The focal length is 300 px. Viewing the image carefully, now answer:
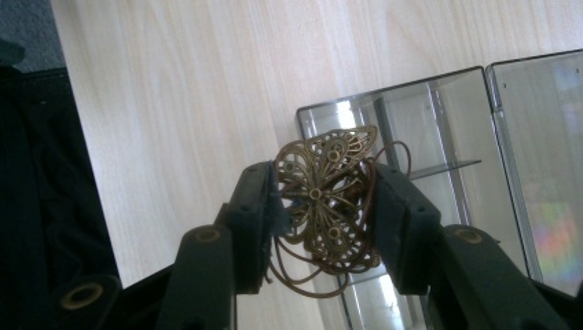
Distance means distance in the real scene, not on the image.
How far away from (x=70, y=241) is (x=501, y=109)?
410 mm

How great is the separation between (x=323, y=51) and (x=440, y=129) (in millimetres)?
109

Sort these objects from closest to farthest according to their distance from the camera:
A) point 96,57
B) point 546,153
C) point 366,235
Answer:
point 366,235 → point 96,57 → point 546,153

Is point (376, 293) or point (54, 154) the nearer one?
point (376, 293)

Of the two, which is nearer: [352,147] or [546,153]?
[352,147]

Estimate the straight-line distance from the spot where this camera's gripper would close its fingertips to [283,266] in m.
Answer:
0.135

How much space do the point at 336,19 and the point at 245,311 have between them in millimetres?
232

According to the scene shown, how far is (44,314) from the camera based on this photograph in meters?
0.051

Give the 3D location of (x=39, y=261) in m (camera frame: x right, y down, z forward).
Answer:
(-0.246, 0.094, 0.290)

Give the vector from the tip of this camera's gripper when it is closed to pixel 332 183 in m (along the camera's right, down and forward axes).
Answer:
(0.006, -0.002, -0.005)

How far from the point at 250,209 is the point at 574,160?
28.7 centimetres

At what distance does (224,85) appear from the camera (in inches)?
8.70

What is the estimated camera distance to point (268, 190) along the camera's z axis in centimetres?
9.8

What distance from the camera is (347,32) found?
0.225m

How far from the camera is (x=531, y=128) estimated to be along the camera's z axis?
234 millimetres

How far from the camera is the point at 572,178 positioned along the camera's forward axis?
23.8cm

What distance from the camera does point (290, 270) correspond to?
8.99 inches

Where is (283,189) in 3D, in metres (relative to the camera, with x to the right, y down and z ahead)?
(-0.002, 0.009, 0.115)

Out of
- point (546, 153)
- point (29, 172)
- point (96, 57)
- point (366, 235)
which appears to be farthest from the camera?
point (29, 172)

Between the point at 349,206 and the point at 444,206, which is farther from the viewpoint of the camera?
the point at 444,206

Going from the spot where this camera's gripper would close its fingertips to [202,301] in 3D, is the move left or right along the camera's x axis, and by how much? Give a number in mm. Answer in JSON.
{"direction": "left", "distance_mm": 24}

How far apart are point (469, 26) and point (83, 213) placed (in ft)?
1.281

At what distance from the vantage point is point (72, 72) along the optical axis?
21.4cm

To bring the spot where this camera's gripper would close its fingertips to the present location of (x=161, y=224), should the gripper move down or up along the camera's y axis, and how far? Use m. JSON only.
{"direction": "down", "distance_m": 0.036}

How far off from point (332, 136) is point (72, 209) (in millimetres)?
310

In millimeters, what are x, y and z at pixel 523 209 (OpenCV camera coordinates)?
(186, 35, 236)

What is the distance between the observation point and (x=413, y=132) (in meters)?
0.230
